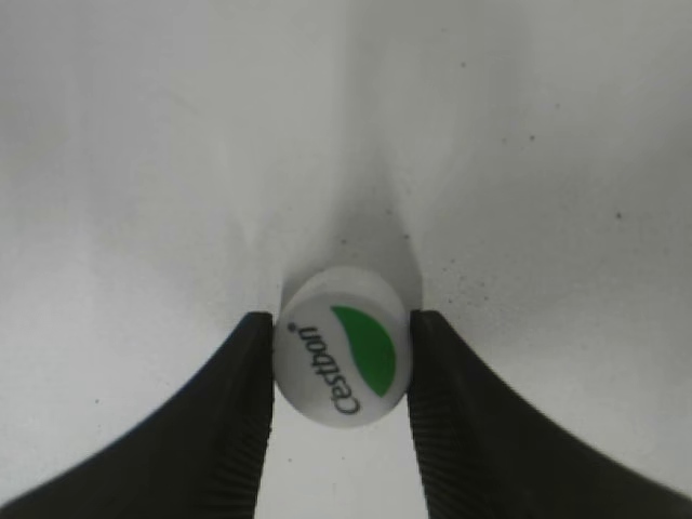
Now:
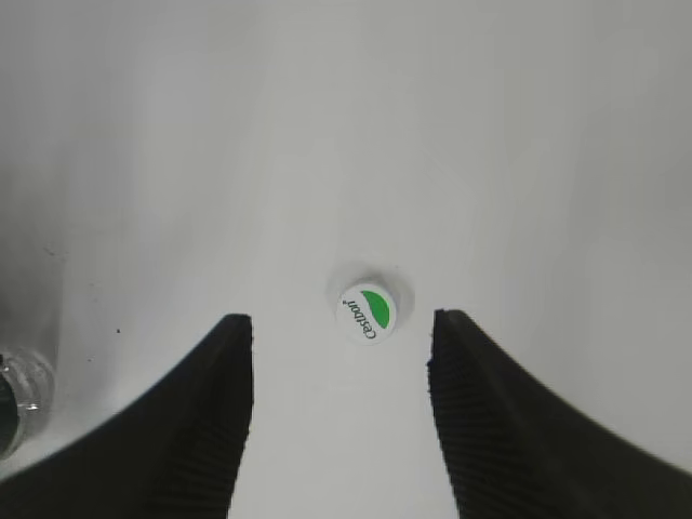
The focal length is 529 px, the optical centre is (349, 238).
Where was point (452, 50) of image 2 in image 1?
out of view
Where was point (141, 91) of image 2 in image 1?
out of view
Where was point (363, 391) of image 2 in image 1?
[334, 483]
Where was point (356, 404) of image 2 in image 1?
[320, 503]
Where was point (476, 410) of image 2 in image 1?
on the gripper
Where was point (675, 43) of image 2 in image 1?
out of view
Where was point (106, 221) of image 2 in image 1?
out of view
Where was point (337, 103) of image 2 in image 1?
out of view
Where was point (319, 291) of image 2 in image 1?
[233, 303]
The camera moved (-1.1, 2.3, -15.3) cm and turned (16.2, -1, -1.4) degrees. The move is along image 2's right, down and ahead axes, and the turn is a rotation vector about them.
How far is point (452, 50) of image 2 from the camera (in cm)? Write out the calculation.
Same point in image 1: out of view, so can't triangulate
Depth by eye ≈ 25.8 cm
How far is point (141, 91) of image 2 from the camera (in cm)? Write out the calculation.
Same point in image 1: out of view, so can't triangulate
Depth by eye ≈ 27.6 cm
